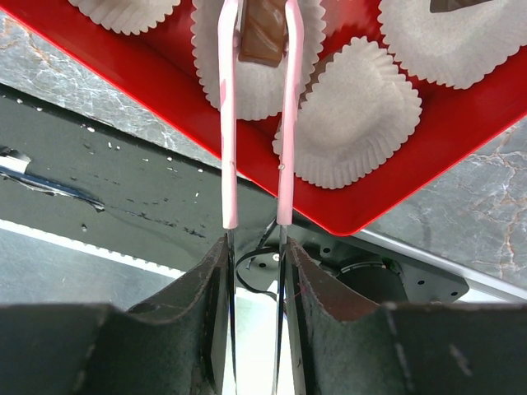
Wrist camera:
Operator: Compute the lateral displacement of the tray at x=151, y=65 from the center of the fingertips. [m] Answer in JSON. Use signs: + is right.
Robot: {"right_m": -0.053}
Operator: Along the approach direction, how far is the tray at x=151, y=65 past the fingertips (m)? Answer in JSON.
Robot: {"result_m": 0.076}
